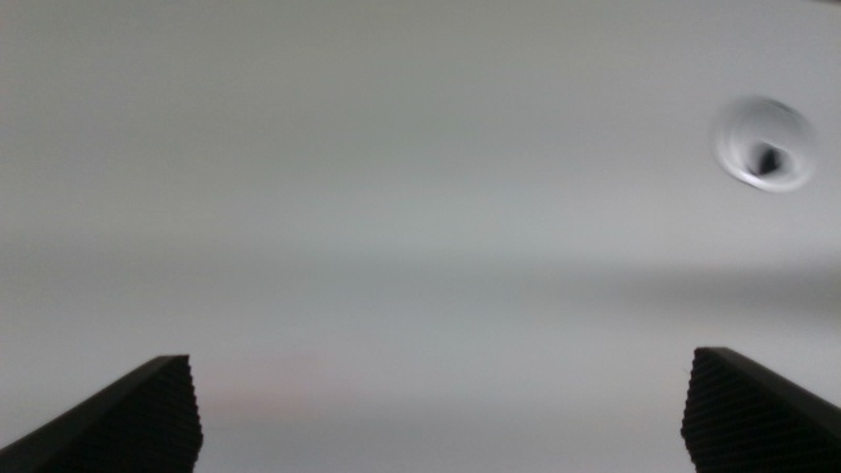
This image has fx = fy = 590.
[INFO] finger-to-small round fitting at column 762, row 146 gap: 31.4 centimeters
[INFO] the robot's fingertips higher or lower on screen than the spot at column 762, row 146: lower
